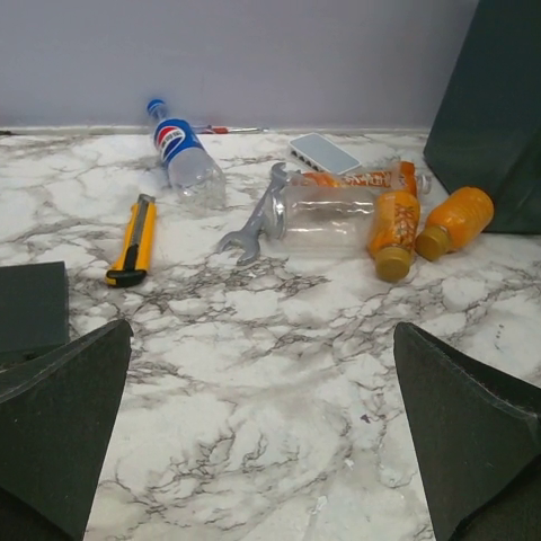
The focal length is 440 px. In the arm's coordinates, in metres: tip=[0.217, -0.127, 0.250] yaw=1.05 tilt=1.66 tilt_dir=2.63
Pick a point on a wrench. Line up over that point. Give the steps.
Wrench: pixel (245, 239)
Going straight down, the gripper lands at: (214, 536)
Error right in the picture ≈ 0.004 m
Error up in the picture ≈ 0.315 m
Picture right, in the arm's axes = (cos(yaw), sin(yaw)) = (cos(1.05), sin(1.05)) = (0.498, 0.867)
Picture up, in the arm's axes = (-sin(yaw), cos(yaw)) = (-0.867, 0.498)
Move = error right × picture right + error up × picture up = 0.004 × (0.498, 0.867) + 0.315 × (-0.867, 0.498) = (-0.271, 0.160) m
New position = tip + move = (0.217, -0.127) + (-0.271, 0.160) = (-0.054, 0.033) m
Distance to move = √((-0.271)² + 0.160²) = 0.315 m
Lined up already (within 0.02 m)? 0.315 ≥ 0.02, so no
